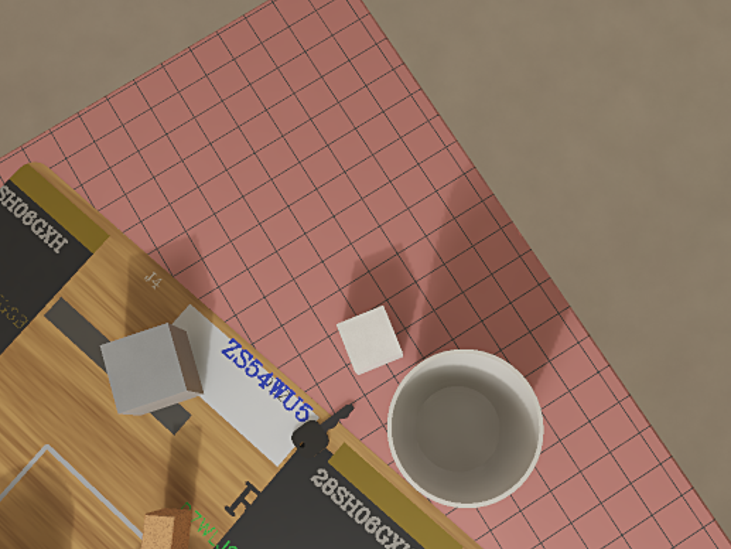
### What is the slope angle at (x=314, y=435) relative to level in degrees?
0

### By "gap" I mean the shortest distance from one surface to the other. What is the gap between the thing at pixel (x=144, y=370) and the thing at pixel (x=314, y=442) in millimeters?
70

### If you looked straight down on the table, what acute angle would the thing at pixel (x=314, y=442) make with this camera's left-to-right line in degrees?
36

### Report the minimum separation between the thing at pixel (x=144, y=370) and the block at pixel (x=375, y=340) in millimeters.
107

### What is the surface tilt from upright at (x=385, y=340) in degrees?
90

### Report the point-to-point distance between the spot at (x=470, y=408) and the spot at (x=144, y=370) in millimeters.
223

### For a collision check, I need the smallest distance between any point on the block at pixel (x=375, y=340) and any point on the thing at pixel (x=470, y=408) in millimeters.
21

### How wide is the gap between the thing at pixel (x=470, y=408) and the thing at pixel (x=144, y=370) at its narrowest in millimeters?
137

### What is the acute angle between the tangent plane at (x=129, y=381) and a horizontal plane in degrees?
0

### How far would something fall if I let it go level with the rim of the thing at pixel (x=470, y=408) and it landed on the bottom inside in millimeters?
95

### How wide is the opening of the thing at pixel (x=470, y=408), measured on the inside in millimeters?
87

